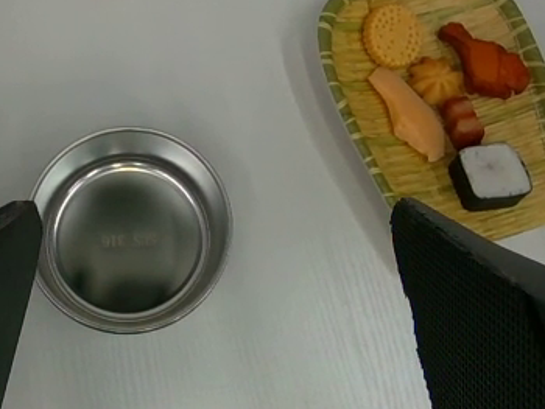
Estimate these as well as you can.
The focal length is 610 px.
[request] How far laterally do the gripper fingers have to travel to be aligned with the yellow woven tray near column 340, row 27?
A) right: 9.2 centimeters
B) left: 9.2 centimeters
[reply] A) right: 9.2 centimeters
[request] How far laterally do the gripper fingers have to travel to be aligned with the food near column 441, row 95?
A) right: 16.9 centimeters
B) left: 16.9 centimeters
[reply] A) right: 16.9 centimeters
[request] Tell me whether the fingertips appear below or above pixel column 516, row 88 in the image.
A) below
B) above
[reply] A) below
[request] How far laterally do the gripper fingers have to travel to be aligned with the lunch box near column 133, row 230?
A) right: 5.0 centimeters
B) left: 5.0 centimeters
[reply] B) left: 5.0 centimeters
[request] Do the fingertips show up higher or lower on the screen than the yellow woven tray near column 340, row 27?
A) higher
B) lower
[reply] B) lower
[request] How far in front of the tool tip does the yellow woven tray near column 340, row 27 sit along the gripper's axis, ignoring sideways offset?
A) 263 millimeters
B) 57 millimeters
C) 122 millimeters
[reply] A) 263 millimeters
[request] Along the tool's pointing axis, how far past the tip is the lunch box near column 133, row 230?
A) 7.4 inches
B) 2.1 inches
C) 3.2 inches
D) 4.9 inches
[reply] D) 4.9 inches
